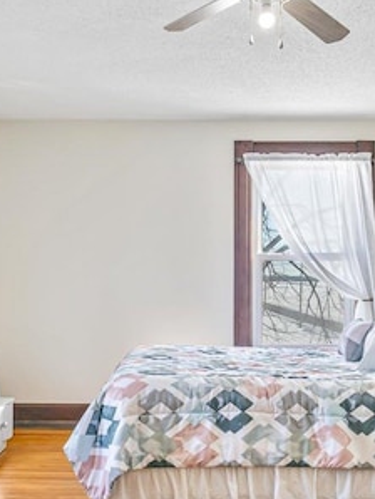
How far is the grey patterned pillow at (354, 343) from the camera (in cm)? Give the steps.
Edge pixels: (361, 319), (347, 361)
True span ≈ 27.8 cm
Apparent span = √((361 - 347)² + (361 - 319)²) = 44 px
Focal length ≈ 610 px
Distance = focal length × true span / apparent span = 610 × 27.8 / 44 = 385.4 cm
